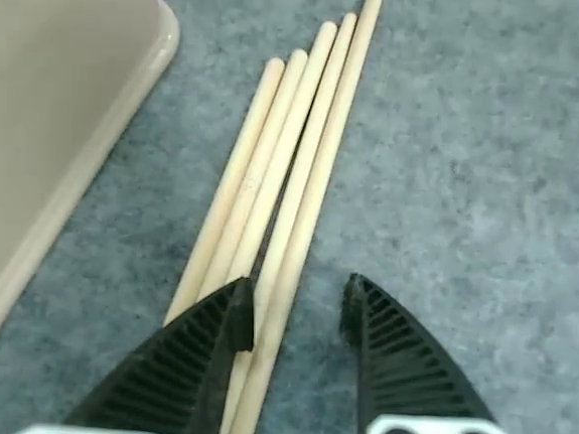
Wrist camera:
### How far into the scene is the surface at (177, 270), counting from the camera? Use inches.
Approx. 5.1 in.

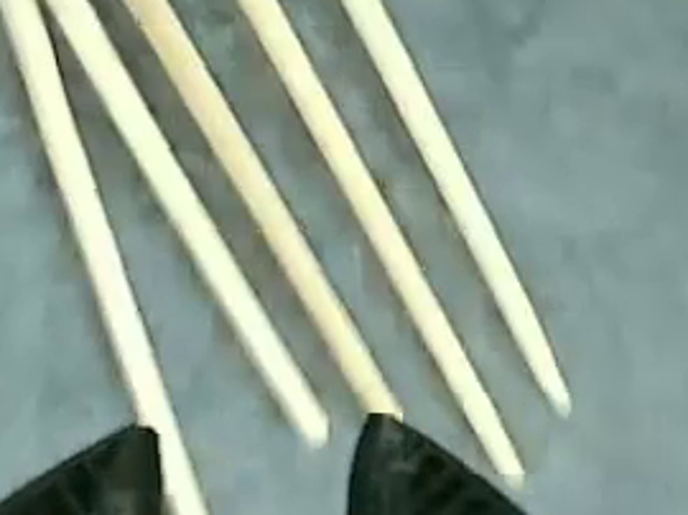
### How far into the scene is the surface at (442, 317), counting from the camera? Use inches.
Approx. 9.2 in.

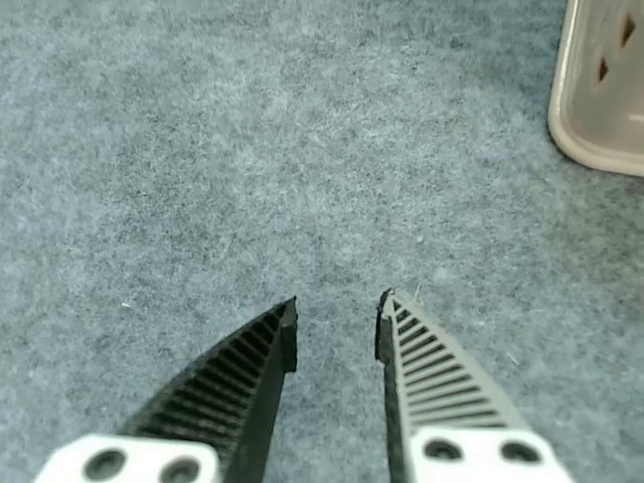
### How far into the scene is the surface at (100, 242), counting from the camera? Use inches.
Approx. 6.6 in.

